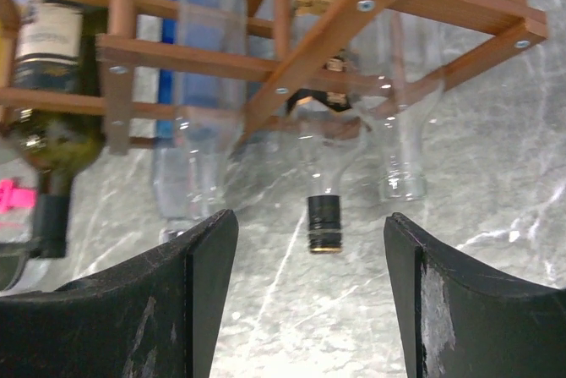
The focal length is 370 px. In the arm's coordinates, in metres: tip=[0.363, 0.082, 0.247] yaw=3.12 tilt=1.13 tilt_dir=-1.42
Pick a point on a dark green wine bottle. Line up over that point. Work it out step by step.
Dark green wine bottle: at (58, 139)
Spot straight below the gripper: (399, 242)
Error right in the image ~ -0.265 m
Error up in the image ~ 0.084 m
Image right, in the arm's axes = (cos(yaw), sin(yaw)) = (cos(3.12), sin(3.12)) = (-1.000, 0.022)
Image up, in the arm's axes = (-sin(yaw), cos(yaw)) = (-0.022, -1.000)
Move = error right * image right + error up * image up = -0.265 * (-1.000, 0.022) + 0.084 * (-0.022, -1.000) = (0.263, -0.090) m
New position = tip + move = (0.363, 0.082) + (0.263, -0.090) = (0.626, -0.008) m
Distance to move = sqrt(0.263**2 + (-0.090)**2) = 0.278 m
Already lined up (within 0.02 m)? 0.278 >= 0.02, so no
